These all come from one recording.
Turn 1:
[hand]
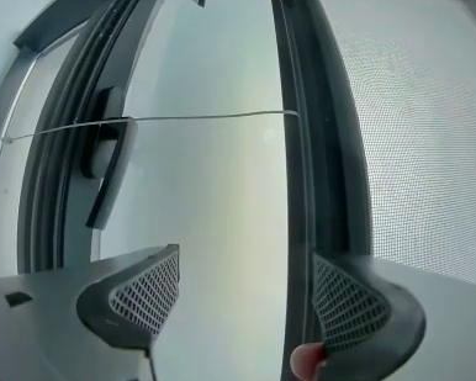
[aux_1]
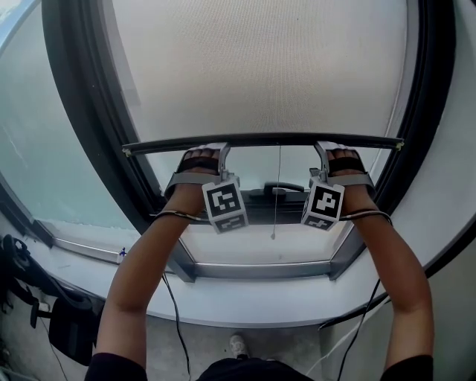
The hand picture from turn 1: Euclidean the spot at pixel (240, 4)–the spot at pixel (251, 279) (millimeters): 384
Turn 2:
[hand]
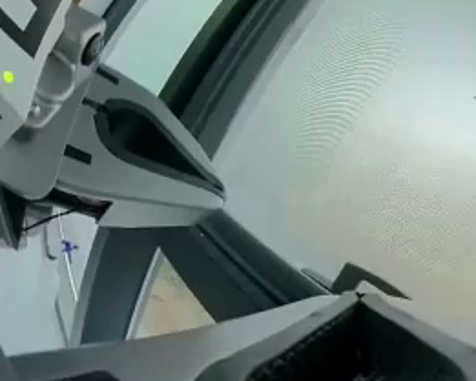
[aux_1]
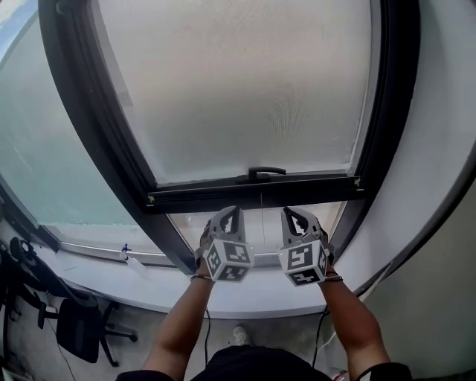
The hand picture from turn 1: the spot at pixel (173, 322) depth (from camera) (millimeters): 184
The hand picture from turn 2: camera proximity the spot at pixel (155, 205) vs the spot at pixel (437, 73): spot at pixel (155, 205)
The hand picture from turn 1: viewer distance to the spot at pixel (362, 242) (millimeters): 97
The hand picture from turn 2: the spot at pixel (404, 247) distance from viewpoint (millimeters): 284
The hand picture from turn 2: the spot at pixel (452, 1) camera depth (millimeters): 284
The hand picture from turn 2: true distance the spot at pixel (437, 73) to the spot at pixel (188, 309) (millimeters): 609
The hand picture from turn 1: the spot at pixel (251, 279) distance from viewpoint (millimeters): 174
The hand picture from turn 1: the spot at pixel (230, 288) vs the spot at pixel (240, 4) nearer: spot at pixel (230, 288)
